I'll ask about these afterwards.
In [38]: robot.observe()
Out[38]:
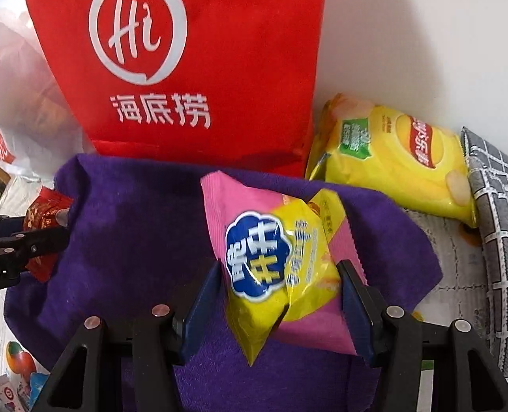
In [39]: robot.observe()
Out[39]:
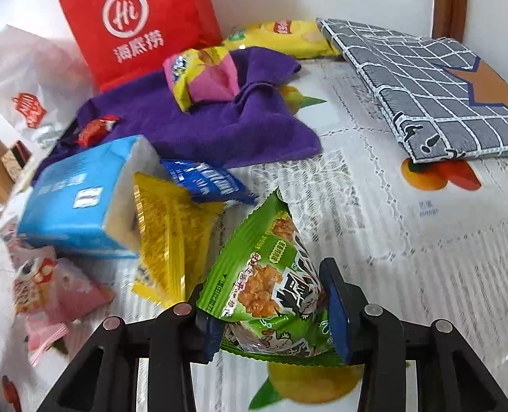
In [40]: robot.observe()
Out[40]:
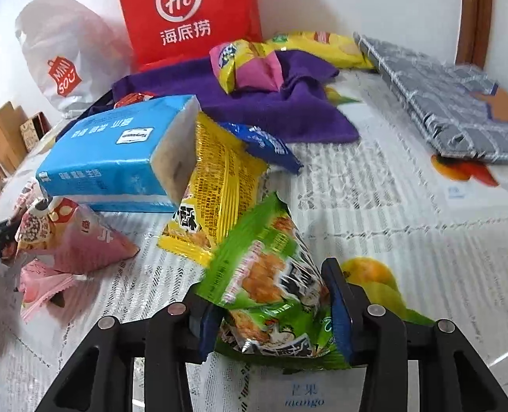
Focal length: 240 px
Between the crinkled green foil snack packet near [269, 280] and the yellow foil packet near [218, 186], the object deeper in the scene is the yellow foil packet.
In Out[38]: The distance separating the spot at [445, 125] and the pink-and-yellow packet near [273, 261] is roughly 289 mm.
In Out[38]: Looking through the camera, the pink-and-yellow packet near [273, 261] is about 95 mm away.
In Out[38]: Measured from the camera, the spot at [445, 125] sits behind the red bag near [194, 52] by 106 mm.
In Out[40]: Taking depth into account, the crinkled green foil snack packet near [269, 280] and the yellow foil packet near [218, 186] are 60 mm apart.
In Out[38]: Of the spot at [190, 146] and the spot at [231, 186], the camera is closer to the spot at [231, 186].
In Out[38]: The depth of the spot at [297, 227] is 101 mm.
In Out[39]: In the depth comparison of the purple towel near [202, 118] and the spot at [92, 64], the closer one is the purple towel near [202, 118].
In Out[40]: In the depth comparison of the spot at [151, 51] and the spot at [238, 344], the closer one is the spot at [238, 344].
